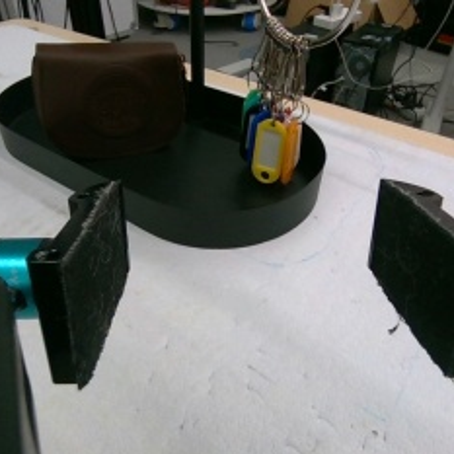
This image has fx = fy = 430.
(1) Someone wants to drag the black oval tray at (197,199) to the brown wallet. Do they drag it right or left in the picture?
1: right 2: left
Solution: 2
(2) If the robot picked up the brown wallet and carried it over to the black oval tray at (197,199), would it move up or down in the image?
1: down 2: up
Solution: 1
(3) Is the brown wallet slimmer than 6 inches?
1: Yes 2: No
Solution: 1
